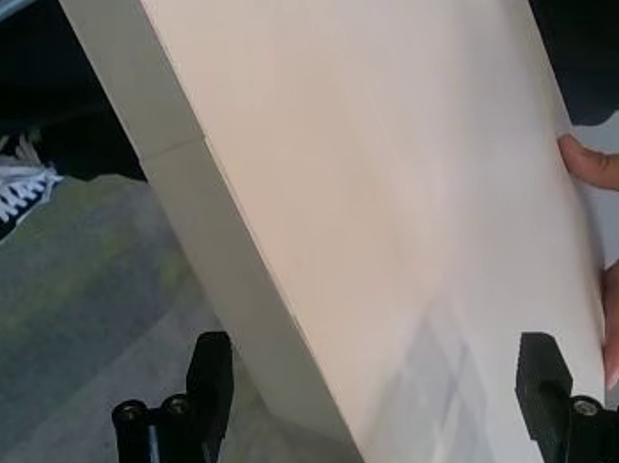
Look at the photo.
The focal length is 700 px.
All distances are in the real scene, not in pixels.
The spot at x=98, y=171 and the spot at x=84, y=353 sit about 28.5 centimeters from each other.
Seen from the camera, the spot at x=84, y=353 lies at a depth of 107.3 centimeters.
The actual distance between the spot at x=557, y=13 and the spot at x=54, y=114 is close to 52.6 centimeters.
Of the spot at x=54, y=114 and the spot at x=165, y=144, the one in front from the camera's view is the spot at x=165, y=144.
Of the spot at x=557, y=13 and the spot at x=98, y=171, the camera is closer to the spot at x=557, y=13.
